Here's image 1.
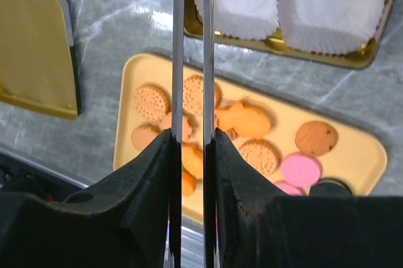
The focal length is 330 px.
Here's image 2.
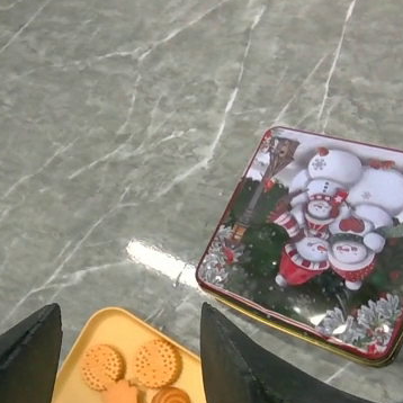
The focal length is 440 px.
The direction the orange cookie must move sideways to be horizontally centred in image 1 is left.
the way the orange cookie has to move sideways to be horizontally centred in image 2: right.
